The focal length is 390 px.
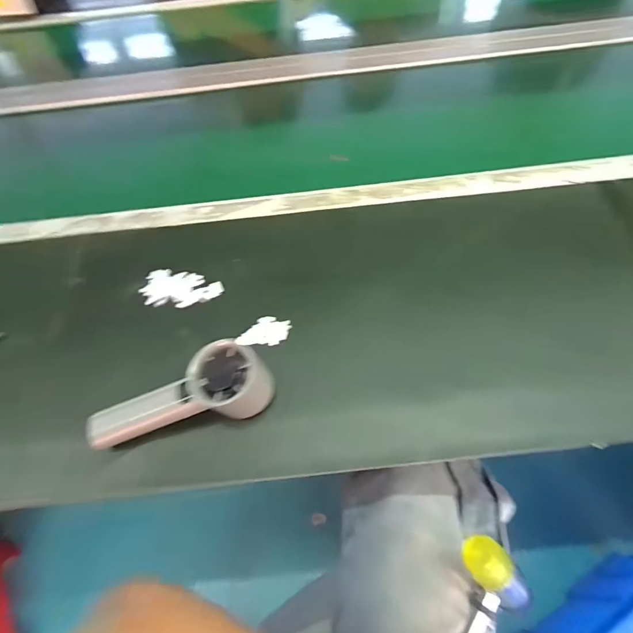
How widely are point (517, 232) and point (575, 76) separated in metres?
1.118

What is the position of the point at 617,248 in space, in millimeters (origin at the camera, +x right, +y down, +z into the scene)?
(335, -75, 440)

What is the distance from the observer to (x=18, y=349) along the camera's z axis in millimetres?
429

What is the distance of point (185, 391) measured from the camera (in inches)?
12.92

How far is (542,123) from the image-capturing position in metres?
1.299

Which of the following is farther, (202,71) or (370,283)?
(202,71)

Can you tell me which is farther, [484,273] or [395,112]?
[395,112]

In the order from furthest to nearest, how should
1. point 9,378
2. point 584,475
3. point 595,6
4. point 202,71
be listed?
point 595,6
point 202,71
point 584,475
point 9,378

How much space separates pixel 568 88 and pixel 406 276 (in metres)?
1.205

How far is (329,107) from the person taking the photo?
4.212 ft

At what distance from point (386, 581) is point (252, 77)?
1.258 m

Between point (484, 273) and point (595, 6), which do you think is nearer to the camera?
point (484, 273)

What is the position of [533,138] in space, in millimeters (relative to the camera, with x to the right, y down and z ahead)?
(731, -601, 1331)

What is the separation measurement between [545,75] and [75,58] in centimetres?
133.9

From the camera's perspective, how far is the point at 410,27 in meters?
1.338

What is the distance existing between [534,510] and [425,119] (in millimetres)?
1190

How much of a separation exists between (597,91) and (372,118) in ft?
2.271

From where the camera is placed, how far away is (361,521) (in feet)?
1.422

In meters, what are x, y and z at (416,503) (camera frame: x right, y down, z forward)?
(0.108, 0.201, 0.424)

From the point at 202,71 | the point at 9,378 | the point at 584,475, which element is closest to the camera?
the point at 9,378

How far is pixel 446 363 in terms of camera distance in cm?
45.9

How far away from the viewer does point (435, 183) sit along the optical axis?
49.1 centimetres

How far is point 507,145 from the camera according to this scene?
1347mm
